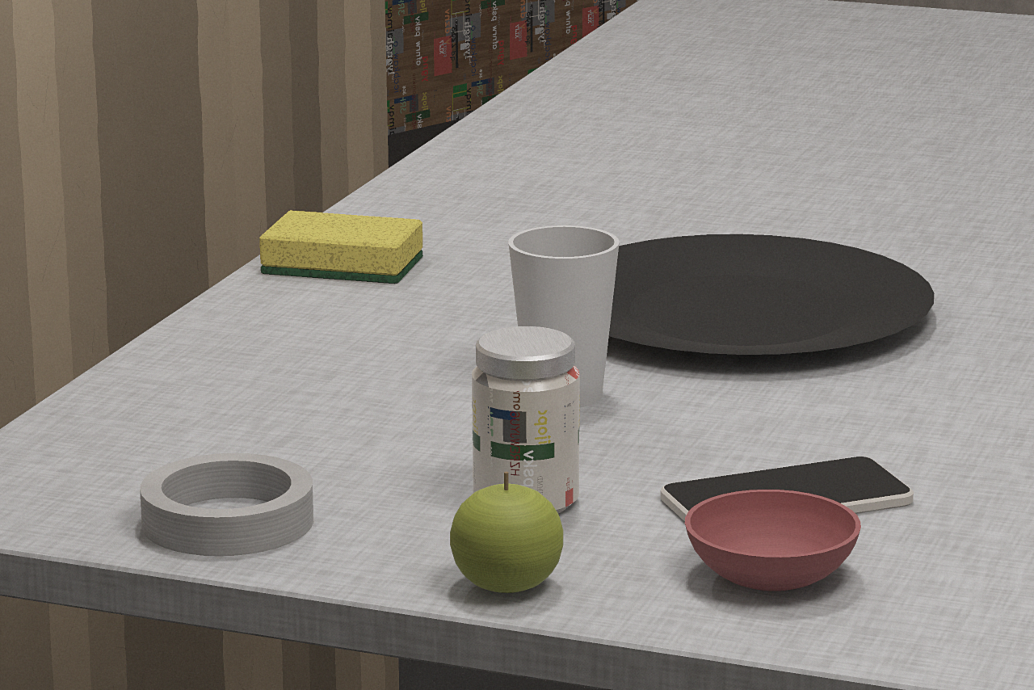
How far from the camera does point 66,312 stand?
2.660 m

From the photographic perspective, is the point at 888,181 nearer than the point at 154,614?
No

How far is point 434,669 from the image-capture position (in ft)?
12.014

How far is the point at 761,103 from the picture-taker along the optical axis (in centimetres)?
269.0

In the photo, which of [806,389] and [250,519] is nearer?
[250,519]

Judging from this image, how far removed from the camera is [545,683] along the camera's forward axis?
11.883 ft

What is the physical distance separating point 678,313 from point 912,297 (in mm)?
164

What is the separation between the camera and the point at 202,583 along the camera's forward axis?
170.9 centimetres

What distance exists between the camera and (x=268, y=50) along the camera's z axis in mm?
2995

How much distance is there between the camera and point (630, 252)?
2.228 metres

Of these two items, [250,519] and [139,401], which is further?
[139,401]

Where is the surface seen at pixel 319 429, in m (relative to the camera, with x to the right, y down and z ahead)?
(-0.125, 0.054, 1.932)

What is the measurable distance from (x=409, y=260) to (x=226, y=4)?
2.414 ft

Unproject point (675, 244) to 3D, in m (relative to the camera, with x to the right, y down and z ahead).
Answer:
(0.117, -0.074, 2.245)

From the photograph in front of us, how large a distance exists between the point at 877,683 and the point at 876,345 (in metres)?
0.530

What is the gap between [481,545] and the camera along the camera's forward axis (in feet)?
5.446

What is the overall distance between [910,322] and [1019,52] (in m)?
0.857

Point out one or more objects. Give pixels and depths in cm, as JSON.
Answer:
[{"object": "plate", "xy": [760, 294], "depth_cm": 217.0}, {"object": "sponge", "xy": [342, 246], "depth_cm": 221.1}]
